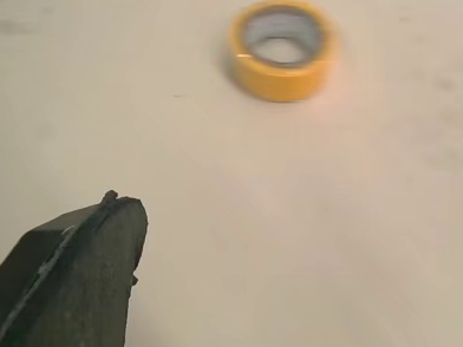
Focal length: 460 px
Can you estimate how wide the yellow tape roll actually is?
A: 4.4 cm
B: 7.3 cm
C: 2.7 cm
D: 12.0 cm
A: 4.4 cm
